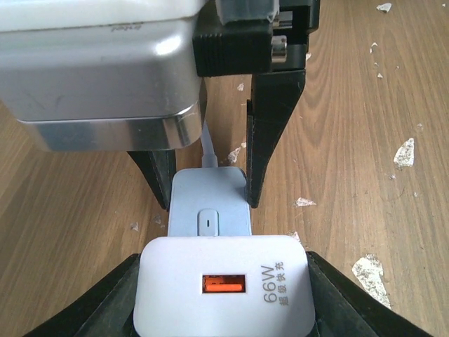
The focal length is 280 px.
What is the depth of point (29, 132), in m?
0.059
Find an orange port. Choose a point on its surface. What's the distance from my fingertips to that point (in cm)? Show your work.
Where the fingertips would meet: at (225, 270), depth ≈ 9.5 cm
Orange port: at (214, 283), depth ≈ 8.0 cm
Forward = object depth - fingertip depth = 8.0 - 9.5 = -1.5 cm
Right of the fingertips ≈ -0.3 cm
Down from the fingertips ≈ -0.2 cm
Distance = sqrt(forward^2 + right^2 + down^2) = sqrt((-1.5)^2 + (-0.3)^2 + (-0.2)^2) = 1.5 cm
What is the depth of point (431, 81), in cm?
23.0
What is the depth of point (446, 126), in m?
0.209
